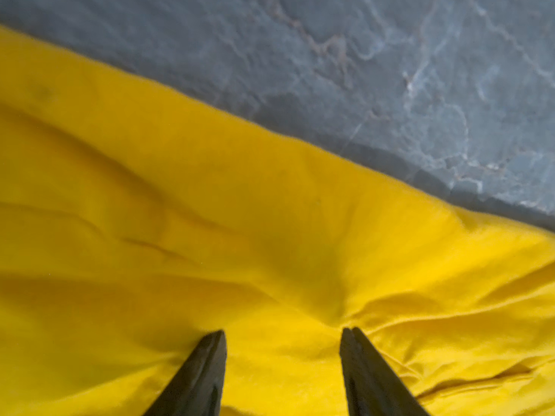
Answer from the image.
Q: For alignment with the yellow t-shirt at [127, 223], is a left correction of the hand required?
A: Yep.
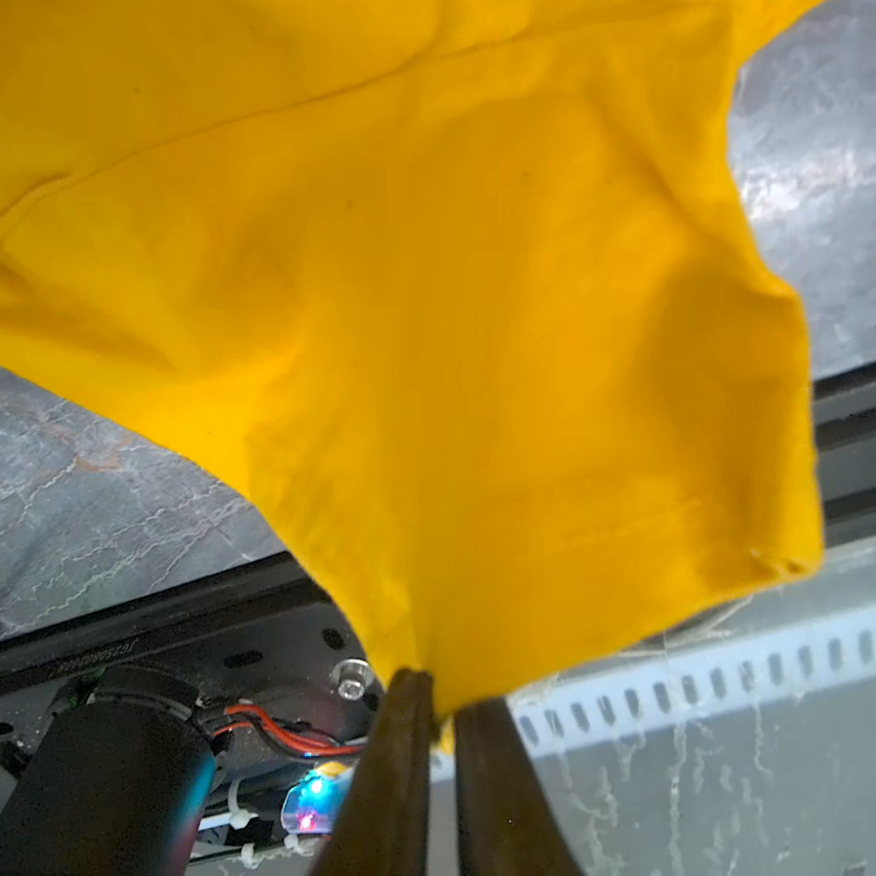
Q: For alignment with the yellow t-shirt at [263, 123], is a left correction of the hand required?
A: Yep.
